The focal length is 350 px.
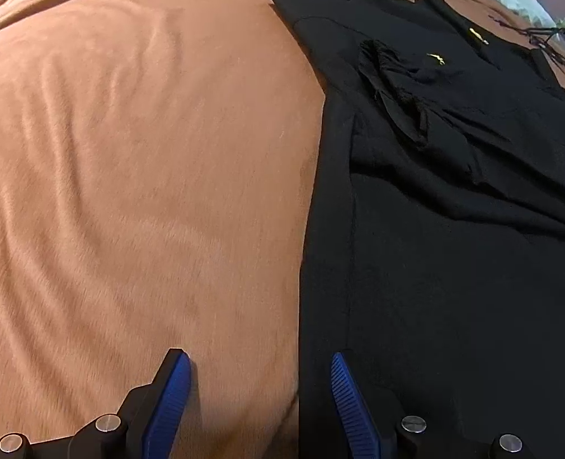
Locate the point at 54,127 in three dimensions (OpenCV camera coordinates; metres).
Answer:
(-0.129, -0.063, 0.160)

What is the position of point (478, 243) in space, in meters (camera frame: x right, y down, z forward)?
(0.109, 0.005, 0.168)

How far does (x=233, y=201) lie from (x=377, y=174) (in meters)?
0.076

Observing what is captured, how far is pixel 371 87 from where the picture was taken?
0.644ft

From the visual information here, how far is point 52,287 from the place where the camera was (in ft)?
0.385

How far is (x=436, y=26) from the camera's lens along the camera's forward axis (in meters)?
0.312

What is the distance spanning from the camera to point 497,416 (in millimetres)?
116

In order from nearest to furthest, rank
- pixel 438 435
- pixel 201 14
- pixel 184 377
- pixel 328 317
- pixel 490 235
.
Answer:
pixel 438 435 → pixel 184 377 → pixel 328 317 → pixel 490 235 → pixel 201 14

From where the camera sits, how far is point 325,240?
0.146 meters

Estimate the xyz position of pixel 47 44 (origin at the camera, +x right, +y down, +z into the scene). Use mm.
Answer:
(-187, -160, 204)

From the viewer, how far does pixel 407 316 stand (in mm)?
138

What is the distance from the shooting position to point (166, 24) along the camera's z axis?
0.234 metres

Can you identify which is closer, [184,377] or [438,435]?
[438,435]

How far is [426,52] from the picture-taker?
10.16 inches

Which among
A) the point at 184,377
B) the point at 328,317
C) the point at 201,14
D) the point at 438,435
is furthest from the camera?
the point at 201,14

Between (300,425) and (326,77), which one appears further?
(326,77)

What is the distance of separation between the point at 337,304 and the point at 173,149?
110mm

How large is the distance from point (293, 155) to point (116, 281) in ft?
0.359

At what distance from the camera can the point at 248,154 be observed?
0.572 ft

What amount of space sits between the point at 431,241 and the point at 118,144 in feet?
0.551

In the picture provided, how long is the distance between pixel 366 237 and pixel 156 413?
11.5cm

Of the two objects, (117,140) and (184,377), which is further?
(117,140)

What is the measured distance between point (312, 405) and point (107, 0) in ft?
1.226
